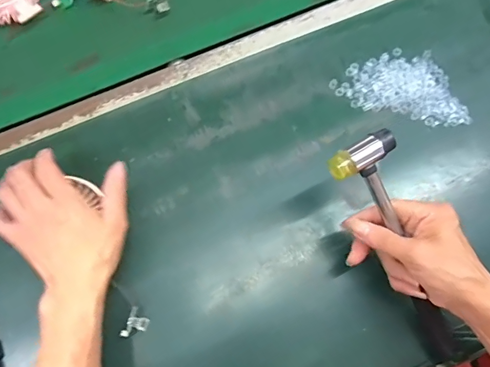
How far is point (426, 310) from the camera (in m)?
0.37
